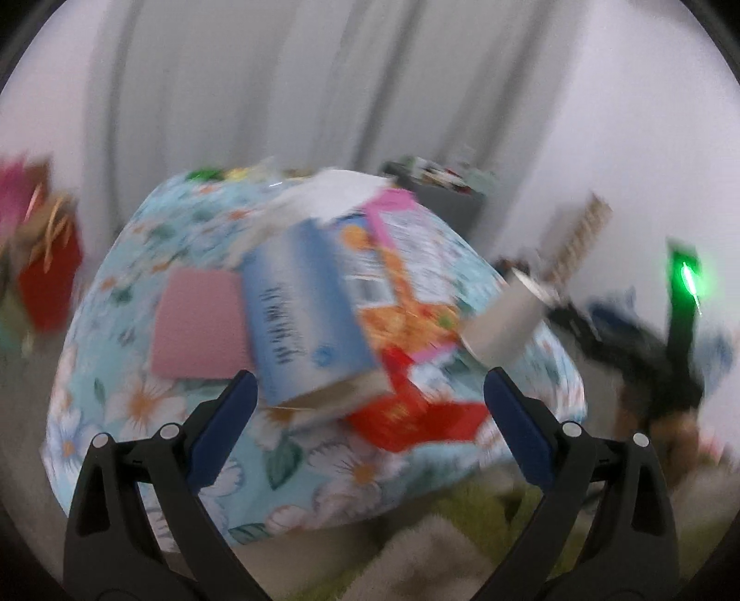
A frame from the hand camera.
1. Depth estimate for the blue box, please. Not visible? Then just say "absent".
approx. 7.0 inches
